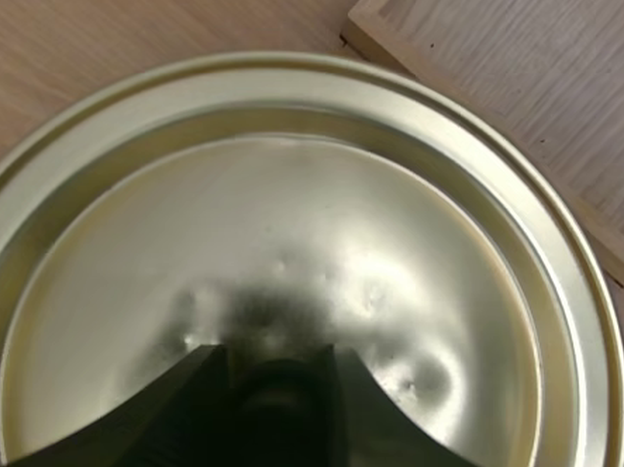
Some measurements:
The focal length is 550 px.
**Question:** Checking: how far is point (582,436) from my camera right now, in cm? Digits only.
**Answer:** 13.5

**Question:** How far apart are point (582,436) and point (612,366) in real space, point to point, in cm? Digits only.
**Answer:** 1.9

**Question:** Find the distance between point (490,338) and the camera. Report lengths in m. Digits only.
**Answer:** 0.144

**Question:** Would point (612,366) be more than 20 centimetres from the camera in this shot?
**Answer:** No.

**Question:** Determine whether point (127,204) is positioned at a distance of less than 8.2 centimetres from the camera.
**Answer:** No.

